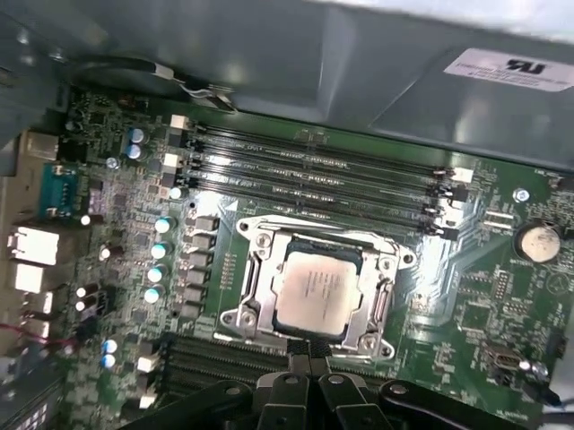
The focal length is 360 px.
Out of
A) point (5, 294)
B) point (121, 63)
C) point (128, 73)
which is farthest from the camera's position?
point (5, 294)

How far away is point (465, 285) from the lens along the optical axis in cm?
20.2

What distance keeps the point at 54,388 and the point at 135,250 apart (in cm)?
10.1

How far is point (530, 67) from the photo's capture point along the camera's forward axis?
3.24 inches

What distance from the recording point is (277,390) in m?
0.105

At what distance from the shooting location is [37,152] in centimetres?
18.3

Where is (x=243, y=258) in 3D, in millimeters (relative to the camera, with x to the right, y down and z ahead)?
(-25, 23, 208)

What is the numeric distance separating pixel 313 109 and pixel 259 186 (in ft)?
0.171

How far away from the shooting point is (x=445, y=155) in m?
0.194

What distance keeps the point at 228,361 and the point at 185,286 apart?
5.2 centimetres

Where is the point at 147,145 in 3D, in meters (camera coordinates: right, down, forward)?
(-0.081, -0.043, 0.205)

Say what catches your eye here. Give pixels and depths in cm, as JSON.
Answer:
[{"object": "cpu", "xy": [316, 290], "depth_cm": 19.9}]

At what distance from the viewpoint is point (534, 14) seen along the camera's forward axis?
4.8 centimetres

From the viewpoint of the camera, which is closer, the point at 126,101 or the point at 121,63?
the point at 121,63

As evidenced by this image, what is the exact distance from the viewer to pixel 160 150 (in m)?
0.205

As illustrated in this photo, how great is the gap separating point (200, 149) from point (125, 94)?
5.6 cm

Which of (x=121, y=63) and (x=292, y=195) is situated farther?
(x=292, y=195)

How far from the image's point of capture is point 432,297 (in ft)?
0.669
